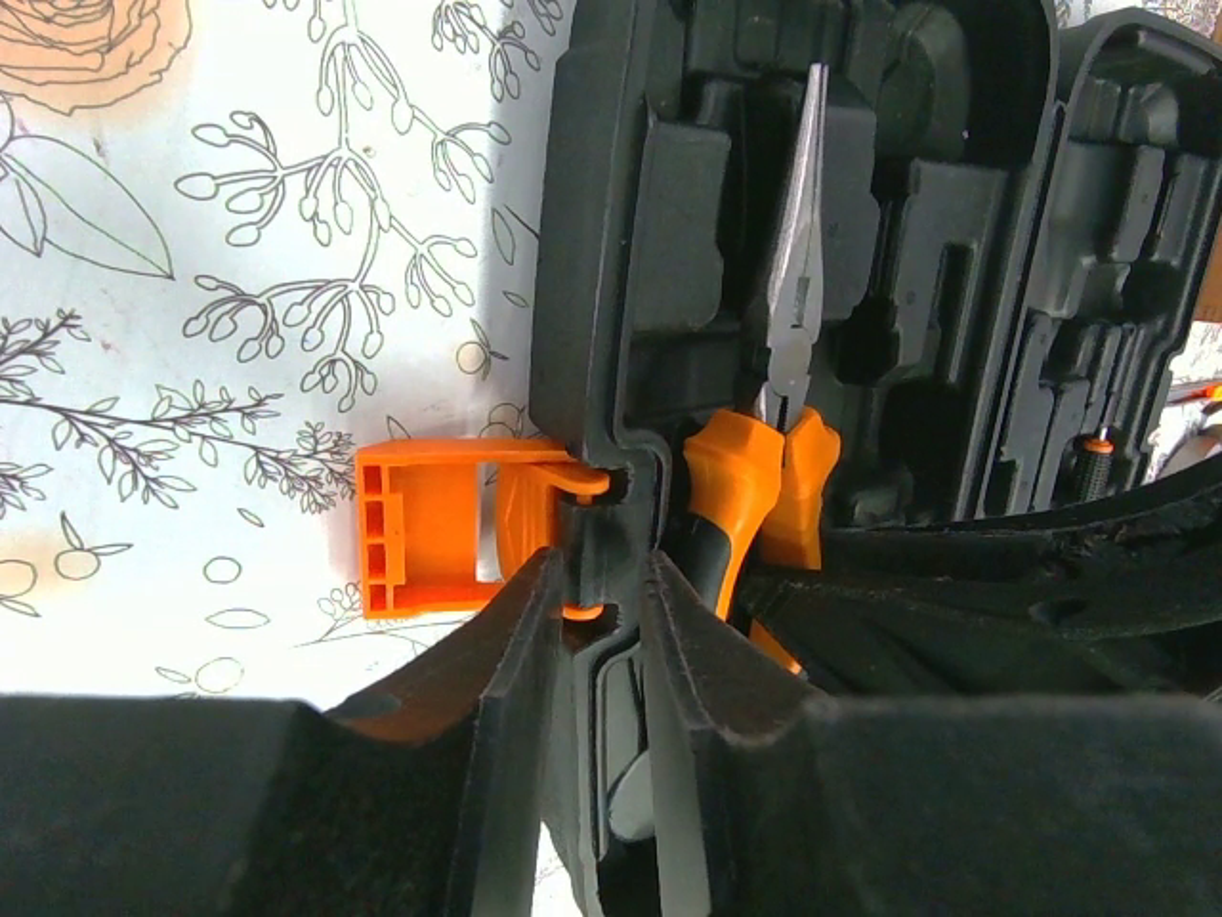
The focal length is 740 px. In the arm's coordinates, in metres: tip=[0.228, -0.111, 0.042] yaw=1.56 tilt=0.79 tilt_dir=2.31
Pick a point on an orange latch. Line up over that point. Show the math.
Orange latch: pixel (417, 486)
Spot straight below the gripper: (587, 555)
Error right in the picture ≈ -0.024 m
Error up in the picture ≈ 0.013 m
Picture right, in the arm's axes = (cos(yaw), sin(yaw)) = (cos(1.56), sin(1.56)) = (0.011, 1.000)
Picture up, in the arm's axes = (-sin(yaw), cos(yaw)) = (-1.000, 0.011)
Move = error right × picture right + error up × picture up = -0.024 × (0.011, 1.000) + 0.013 × (-1.000, 0.011) = (-0.013, -0.024) m
Goal = tip + move = (0.228, -0.111) + (-0.013, -0.024) = (0.215, -0.135) m
Length of the move = √((-0.013)² + (-0.024)²) = 0.027 m
Lined up already (within 0.02 m)? 0.027 ≥ 0.02, so no
